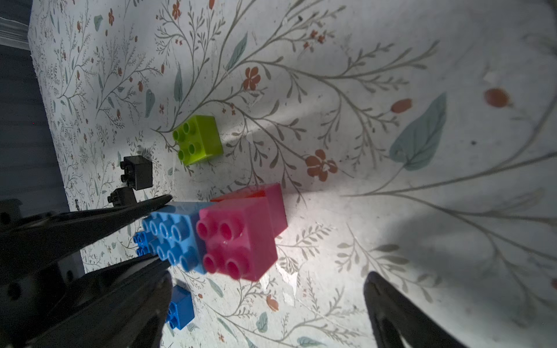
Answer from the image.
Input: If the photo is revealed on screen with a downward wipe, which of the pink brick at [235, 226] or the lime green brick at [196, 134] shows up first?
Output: the lime green brick
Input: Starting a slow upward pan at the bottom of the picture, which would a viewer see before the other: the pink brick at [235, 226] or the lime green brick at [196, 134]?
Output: the pink brick
